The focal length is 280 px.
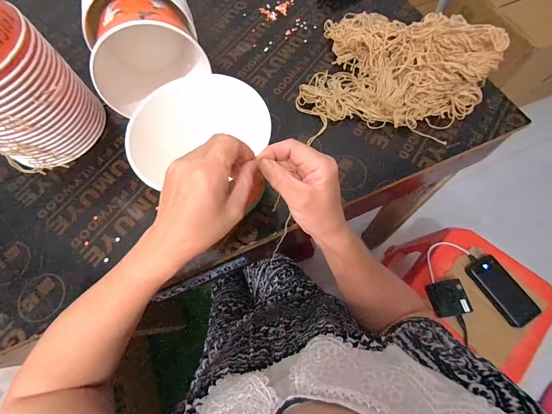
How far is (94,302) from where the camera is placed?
0.851 ft

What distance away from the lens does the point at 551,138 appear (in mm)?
1282

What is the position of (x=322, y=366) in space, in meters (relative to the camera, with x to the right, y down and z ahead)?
(0.046, 0.157, 0.273)

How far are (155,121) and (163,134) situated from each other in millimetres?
20

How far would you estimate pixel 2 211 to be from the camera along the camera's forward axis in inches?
17.36

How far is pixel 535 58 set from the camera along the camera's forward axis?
3.883 feet

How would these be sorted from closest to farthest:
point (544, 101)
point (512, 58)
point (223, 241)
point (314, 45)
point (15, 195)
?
point (223, 241) < point (15, 195) < point (314, 45) < point (512, 58) < point (544, 101)

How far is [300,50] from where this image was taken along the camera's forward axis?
0.547 metres

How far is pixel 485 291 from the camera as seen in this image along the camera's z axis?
66.3cm

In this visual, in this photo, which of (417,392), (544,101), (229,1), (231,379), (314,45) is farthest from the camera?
(544,101)

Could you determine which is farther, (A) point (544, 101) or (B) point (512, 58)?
(A) point (544, 101)

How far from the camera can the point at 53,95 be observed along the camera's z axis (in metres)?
0.397

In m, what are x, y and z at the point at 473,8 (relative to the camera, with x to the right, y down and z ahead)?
(0.819, -0.823, 1.154)

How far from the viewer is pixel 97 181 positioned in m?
0.454

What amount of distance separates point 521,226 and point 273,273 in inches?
67.12

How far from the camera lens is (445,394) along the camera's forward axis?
0.218m

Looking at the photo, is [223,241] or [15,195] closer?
[223,241]

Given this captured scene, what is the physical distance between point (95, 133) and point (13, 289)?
0.871 ft

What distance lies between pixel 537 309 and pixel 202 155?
32.39 inches

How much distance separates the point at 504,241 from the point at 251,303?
1718mm

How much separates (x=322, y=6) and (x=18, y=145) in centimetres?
61.8

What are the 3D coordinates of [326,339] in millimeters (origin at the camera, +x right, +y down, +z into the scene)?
(56, 147, 310)

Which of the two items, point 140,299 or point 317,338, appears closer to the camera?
point 140,299
